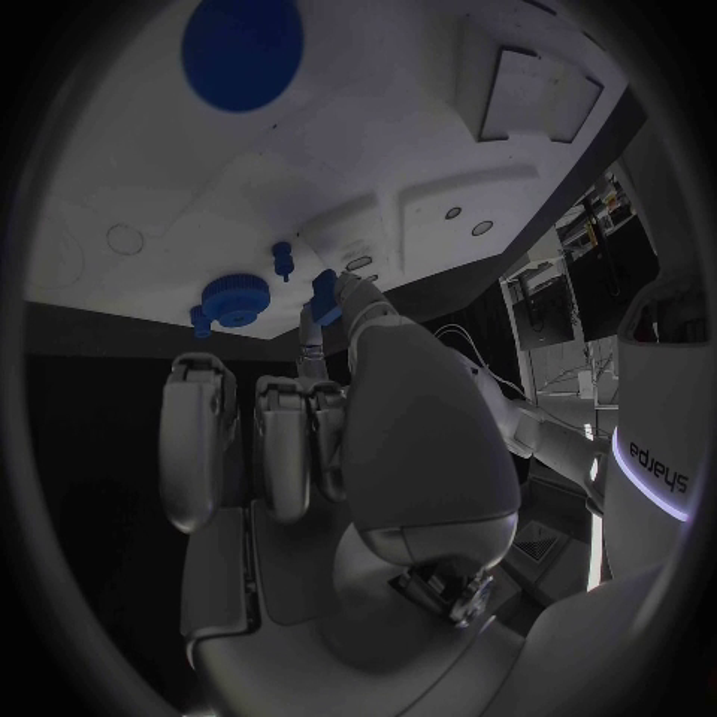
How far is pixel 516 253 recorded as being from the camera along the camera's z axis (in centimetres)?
23.8

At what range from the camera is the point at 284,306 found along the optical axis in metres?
0.225

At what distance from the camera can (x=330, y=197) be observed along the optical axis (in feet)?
0.333

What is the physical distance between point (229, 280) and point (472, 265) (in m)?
0.302

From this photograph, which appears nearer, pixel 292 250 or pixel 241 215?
pixel 241 215

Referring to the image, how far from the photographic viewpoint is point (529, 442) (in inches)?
13.80

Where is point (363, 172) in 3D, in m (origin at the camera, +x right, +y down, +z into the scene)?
(0.006, -0.077, 0.089)

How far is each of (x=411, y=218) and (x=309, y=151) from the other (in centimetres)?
8.1

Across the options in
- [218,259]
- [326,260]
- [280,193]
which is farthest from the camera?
[326,260]

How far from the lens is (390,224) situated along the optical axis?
0.136 m

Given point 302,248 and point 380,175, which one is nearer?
point 380,175

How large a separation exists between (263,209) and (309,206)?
2.6cm

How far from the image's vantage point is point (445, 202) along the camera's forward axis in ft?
0.366

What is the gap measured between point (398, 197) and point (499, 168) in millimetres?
73

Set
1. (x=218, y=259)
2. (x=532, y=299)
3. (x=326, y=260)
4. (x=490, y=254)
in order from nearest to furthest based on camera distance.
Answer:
1. (x=218, y=259)
2. (x=326, y=260)
3. (x=490, y=254)
4. (x=532, y=299)

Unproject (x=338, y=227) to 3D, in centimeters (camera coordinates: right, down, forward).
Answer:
(-0.9, -6.5, 11.7)

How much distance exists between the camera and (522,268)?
0.940 m

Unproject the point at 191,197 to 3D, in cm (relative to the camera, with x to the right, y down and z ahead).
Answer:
(-7.5, -5.9, 6.5)

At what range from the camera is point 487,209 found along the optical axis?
123mm

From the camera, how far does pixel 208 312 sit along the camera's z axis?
0.143 m

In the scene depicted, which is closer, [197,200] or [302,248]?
[197,200]

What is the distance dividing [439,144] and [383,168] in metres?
0.032

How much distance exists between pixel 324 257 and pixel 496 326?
4.376ft
